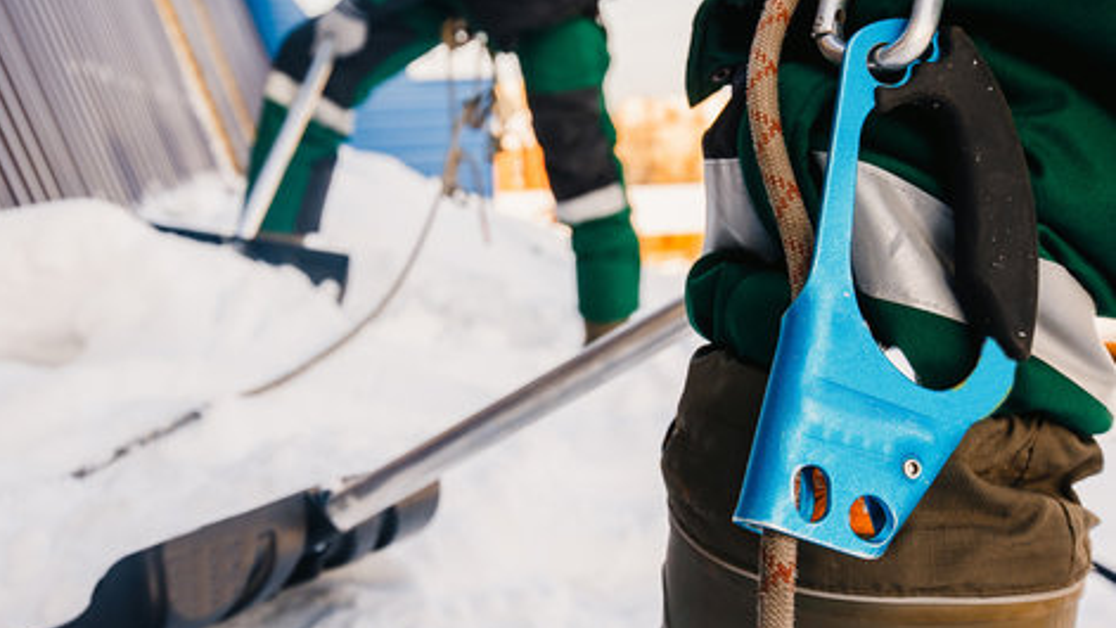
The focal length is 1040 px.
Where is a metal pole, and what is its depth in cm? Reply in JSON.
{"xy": [503, 418], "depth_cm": 68.5}
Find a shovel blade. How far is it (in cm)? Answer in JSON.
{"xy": [178, 593], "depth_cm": 67.9}
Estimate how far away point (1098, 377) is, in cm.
40.9
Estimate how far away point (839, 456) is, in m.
0.375
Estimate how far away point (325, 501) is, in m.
0.771
